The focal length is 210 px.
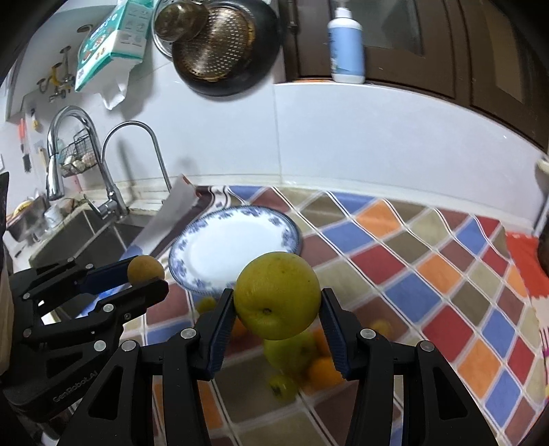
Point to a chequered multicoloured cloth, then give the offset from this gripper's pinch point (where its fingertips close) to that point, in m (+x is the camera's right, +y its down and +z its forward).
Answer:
(429,261), offset (0.249, 0.005, 0.152)

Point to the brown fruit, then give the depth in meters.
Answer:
(146, 269), 0.130 meters

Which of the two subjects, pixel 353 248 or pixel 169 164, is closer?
pixel 353 248

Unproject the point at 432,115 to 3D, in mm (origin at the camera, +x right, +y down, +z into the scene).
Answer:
(274, -212, 252)

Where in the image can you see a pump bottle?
[345,45]

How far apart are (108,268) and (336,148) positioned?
38.2 centimetres

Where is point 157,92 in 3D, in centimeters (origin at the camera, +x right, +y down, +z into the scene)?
(-28.6, -34.2, 35.7)

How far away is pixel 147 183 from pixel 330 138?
0.531 meters

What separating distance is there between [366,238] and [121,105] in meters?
0.711

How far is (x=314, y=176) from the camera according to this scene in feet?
1.332

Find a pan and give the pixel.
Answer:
(220, 45)

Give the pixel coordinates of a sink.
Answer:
[86,233]

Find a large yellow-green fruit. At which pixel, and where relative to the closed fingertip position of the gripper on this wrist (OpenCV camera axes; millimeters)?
[277,298], offset (-1, -6, -28)

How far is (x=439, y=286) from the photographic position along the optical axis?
24.0cm

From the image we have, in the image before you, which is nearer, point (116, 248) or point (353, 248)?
point (353, 248)

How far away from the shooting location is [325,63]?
1.004 ft

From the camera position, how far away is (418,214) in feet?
1.107

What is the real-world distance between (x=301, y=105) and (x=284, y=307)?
0.351 meters

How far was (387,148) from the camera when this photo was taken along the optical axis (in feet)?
1.062

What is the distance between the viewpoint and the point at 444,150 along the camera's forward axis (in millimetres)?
280

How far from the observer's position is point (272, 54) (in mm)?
260

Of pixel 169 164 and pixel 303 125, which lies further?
pixel 169 164

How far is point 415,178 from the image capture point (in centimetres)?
33.7
